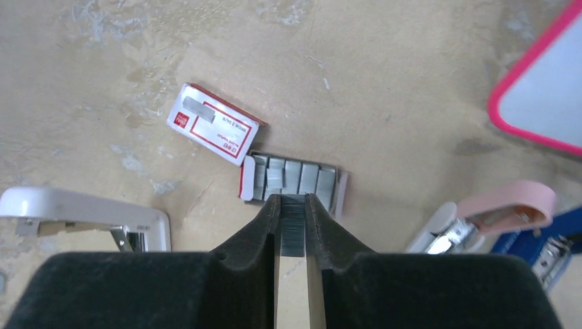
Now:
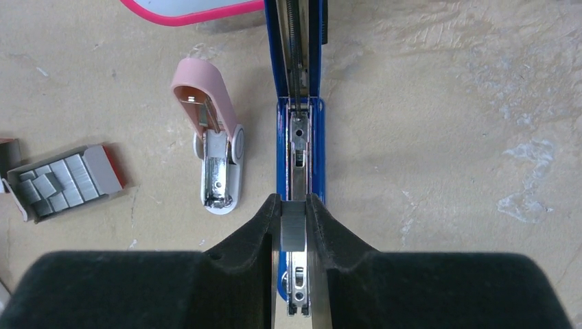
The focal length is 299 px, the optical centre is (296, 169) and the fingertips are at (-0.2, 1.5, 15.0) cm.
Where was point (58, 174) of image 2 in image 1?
[288, 173]
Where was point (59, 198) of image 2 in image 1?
[274, 191]
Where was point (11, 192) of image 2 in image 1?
[242, 168]
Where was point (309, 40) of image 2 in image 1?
out of view
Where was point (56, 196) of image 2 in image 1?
[276, 190]
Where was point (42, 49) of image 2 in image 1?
[339, 66]
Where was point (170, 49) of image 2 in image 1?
[450, 127]
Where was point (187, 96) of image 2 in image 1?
[521, 212]
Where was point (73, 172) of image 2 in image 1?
[302, 178]
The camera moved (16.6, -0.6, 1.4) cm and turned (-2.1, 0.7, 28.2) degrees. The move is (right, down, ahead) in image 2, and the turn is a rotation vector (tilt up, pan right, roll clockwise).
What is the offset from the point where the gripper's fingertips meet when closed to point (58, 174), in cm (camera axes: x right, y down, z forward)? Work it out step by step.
Match in image 1: (288, 173)
Lens distortion: small
With the camera's turn undone = (288, 173) rotated by (2.1, -0.7, -28.2) degrees = (285, 167)
Parallax in x = 285 - 58 = 227 px
Pixels from centre = 285 - 296 = -11 px
Depth = (focal length * move right - pixels from centre * move ahead) / parallax = (299 * 16.6 - (-11) * 1.4) / 227 = (4963.4 - (-15.4)) / 227 = 4978.8 / 227 = 21.9 cm
Right of the camera ≈ -17.7 cm
Down from the camera ≈ 0.4 cm
Offset = (right, down, depth) - fingertips = (-17.7, 0.4, 21.9) - (-0.2, 1.5, 15.0) = (-17.5, -1.1, 6.9) cm
Would the fingertips close on that exact spot? no
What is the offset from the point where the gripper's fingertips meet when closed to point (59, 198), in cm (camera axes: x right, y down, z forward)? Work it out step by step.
Match in image 1: (274, 191)
Lens distortion: small
With the camera's turn undone = (274, 191) rotated by (2.1, -0.7, -28.2) degrees = (281, 189)
Parallax in x = 281 - 59 = 222 px
Pixels from centre = 281 - 296 = -15 px
Depth = (focal length * move right - pixels from centre * move ahead) / parallax = (299 * 16.6 - (-15) * 1.4) / 222 = (4963.4 - (-21)) / 222 = 4984.4 / 222 = 22.5 cm
Right of the camera ≈ -18.1 cm
Down from the camera ≈ 2.2 cm
Offset = (right, down, depth) - fingertips = (-18.1, 2.2, 22.5) - (-0.2, 1.5, 15.0) = (-17.9, 0.7, 7.5) cm
Would the fingertips close on that exact spot? no
